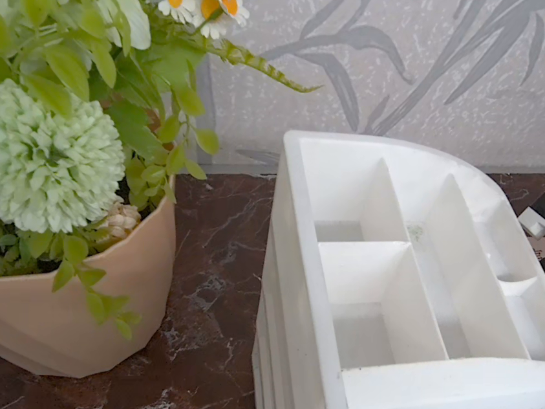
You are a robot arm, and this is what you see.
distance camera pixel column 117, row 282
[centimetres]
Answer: Roughly 31 cm.
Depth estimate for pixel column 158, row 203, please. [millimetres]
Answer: Roughly 340 mm.
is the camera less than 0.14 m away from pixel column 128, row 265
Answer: No.
